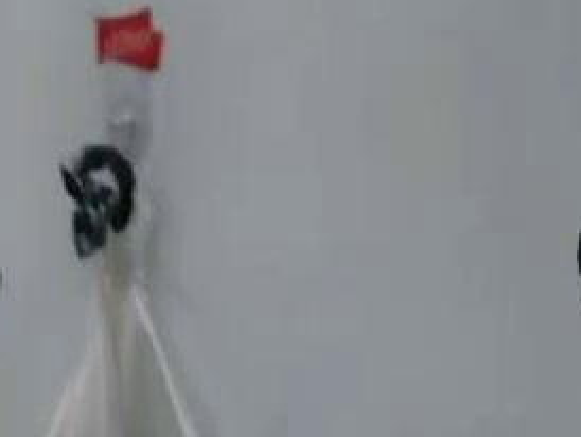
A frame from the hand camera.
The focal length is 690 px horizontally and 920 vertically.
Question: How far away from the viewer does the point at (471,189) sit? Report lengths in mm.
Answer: 381 mm

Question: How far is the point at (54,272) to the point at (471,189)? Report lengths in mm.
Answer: 286 mm

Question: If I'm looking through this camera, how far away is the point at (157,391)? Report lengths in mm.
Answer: 453 mm

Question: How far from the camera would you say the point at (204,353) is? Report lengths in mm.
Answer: 446 mm

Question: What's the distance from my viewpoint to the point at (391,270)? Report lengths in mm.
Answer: 398 mm

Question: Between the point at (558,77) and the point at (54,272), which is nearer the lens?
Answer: The point at (558,77)

